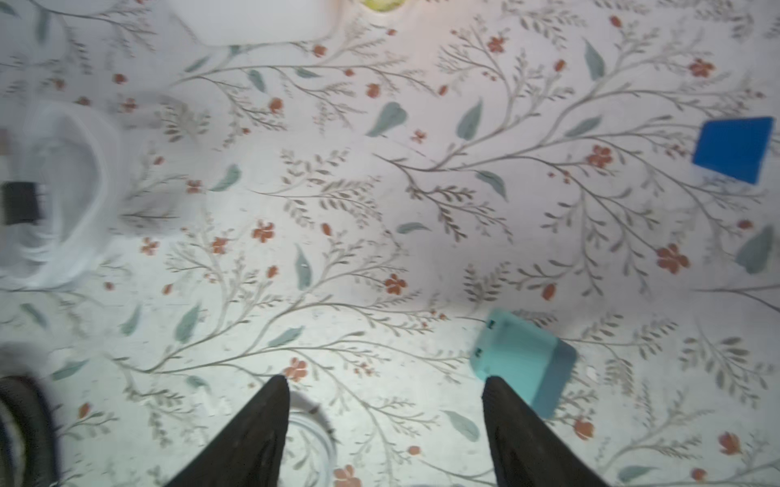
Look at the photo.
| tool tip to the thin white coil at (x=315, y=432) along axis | 4.8 cm |
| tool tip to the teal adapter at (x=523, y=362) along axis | 4.6 cm |
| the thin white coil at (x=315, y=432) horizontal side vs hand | left |
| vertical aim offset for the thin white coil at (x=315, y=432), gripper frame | 10.4 cm down |
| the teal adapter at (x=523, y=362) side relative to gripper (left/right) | right |
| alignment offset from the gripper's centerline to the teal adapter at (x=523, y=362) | 7.6 cm right, then 3.8 cm down |
